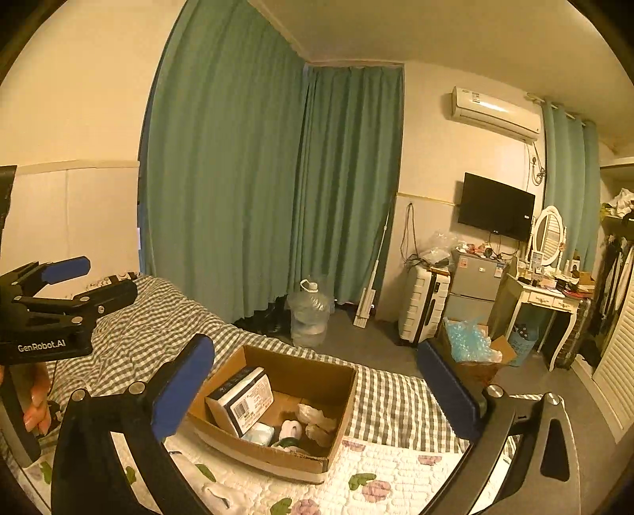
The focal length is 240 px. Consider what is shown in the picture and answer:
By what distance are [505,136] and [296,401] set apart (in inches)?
94.96

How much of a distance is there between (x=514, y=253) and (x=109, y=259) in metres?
2.678

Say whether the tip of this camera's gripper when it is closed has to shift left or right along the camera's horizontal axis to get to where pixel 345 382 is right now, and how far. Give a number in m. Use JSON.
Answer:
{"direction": "right", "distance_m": 0.049}

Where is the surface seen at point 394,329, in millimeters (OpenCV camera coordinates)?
(683, 561, 2034)

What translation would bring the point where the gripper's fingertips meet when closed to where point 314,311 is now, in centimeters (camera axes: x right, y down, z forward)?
(-1.9, 27.2, 153.2)

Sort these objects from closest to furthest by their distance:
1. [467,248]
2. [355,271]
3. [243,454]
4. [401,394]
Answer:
[243,454] → [401,394] → [467,248] → [355,271]

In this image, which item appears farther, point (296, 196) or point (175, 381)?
point (296, 196)

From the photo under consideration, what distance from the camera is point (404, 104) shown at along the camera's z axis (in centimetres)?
171.4

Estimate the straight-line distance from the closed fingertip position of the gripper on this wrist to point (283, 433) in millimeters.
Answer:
308

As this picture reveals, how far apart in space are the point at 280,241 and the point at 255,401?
183.4cm

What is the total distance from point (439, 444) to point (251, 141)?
69.05 inches

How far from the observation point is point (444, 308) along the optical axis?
63.32 inches

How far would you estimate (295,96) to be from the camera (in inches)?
70.55

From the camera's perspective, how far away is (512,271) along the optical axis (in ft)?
5.142

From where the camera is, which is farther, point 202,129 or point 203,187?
point 203,187

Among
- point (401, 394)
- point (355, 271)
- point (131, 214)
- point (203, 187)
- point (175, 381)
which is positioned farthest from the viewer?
point (355, 271)

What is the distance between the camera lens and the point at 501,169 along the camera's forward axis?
4.982ft

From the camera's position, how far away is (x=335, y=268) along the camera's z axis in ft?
7.596

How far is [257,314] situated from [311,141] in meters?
1.628

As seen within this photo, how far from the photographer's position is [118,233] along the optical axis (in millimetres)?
706

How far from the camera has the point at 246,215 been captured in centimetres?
160.9

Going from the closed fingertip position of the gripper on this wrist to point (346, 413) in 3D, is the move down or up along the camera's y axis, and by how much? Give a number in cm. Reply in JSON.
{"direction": "down", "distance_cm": 17.6}

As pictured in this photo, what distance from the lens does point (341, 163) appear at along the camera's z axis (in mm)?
2049

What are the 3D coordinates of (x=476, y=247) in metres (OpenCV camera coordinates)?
(1.273, -0.146, 1.642)

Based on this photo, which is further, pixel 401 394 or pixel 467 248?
pixel 467 248

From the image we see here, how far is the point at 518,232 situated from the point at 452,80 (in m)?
1.476

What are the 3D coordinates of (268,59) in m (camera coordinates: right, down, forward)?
(-0.359, -1.526, 1.300)
